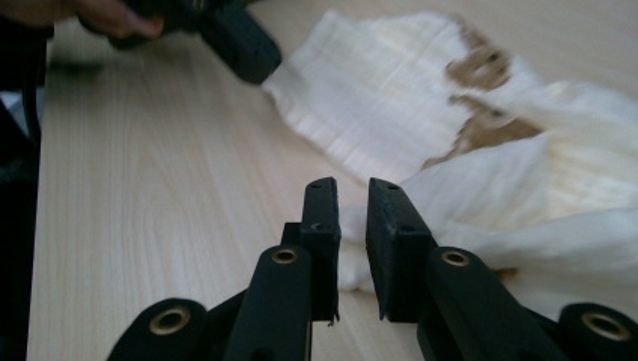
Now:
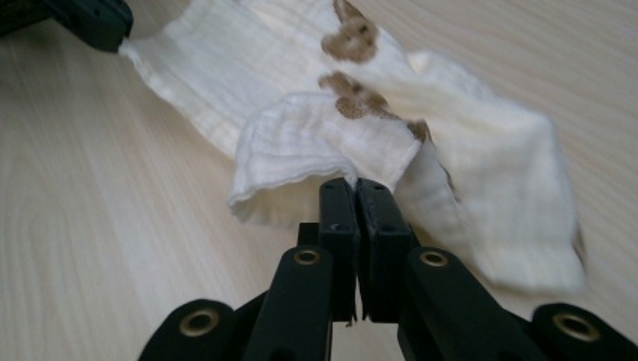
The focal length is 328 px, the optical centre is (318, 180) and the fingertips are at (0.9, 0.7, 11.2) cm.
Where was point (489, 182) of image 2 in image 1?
out of view
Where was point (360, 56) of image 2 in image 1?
[489, 83]
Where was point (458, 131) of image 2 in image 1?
[615, 161]
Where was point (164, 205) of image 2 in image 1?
[282, 214]
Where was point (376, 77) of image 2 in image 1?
[509, 103]
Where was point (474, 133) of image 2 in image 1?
[633, 163]
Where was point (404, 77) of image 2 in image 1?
[542, 104]
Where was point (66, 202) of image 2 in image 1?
[187, 200]
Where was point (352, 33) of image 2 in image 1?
[481, 61]
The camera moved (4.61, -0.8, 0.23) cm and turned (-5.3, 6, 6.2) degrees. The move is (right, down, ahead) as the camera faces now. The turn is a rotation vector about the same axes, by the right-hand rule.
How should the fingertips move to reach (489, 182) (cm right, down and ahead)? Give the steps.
Same point in image 1: out of view, so can't triangulate
Depth by eye ~ 15.3 cm
Right of the camera = (x - centre x) * depth / focal length = (489 - 318) * 15.3 / 328 = 8.0 cm
Down from the camera = (y - centre y) * depth / focal length = (182 - 180) * 15.3 / 328 = 0.1 cm
Offset = (right, down, depth) - fingertips = (8.0, 0.1, 15.3) - (0.9, 0.7, 11.2) = (7.1, -0.6, 4.1) cm
Between the fingers? no
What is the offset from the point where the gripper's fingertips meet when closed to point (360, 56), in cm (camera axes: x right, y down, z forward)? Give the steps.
Same point in image 1: (489, 83)
Lens distortion: small
With the camera's turn undone = (489, 83) rotated by (5.3, -6, -6.2) degrees = (440, 38)
Shift in x = 440 - 360 = 80 px
Pixels from centre = 440 - 318 = 122 px
Depth = (focal length * move right - pixels from centre * move ahead) / shift = (328 * 4.61 - 122 * 0.23) / 80 = (1512.08 - 28.06) / 80 = 1484.02 / 80 = 18.6 cm
Right of the camera = (x - centre x) * depth / focal length = (360 - 318) * 18.6 / 328 = 2.4 cm
Down from the camera = (y - centre y) * depth / focal length = (56 - 180) * 18.6 / 328 = -7.0 cm
Offset = (right, down, depth) - fingertips = (2.4, -7.0, 18.6) - (0.9, 0.7, 11.2) = (1.5, -7.7, 7.4) cm
Between the fingers? no
